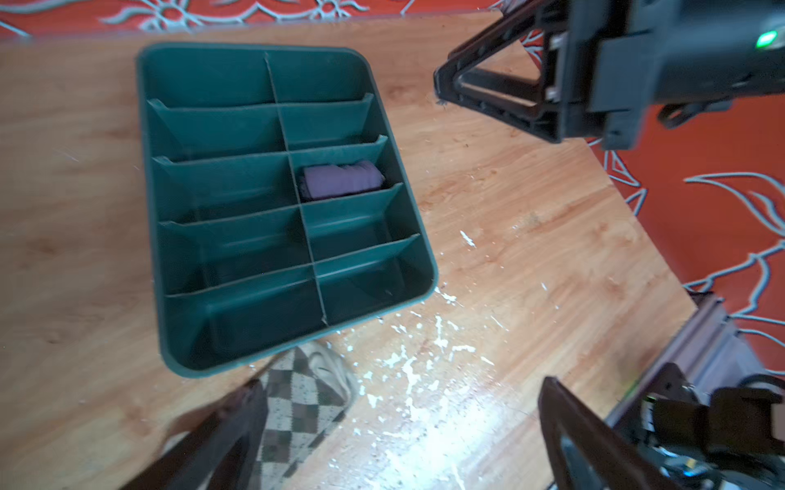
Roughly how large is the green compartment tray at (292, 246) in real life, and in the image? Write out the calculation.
Real size ≈ 31.8 cm
Opposite edges: (276, 46), (301, 341)
Apparent size = √((301 - 276)² + (341 - 46)²) = 296 px
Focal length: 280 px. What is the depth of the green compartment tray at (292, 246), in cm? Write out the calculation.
Distance from the camera = focal length × real size / apparent size = 280 × 31.8 / 296 = 30.1 cm
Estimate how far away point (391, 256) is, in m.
0.35
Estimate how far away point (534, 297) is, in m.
0.41
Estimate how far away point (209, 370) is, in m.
0.20
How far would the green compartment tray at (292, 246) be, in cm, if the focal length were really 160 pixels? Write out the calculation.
Distance from the camera = focal length × real size / apparent size = 160 × 31.8 / 296 = 17.2 cm
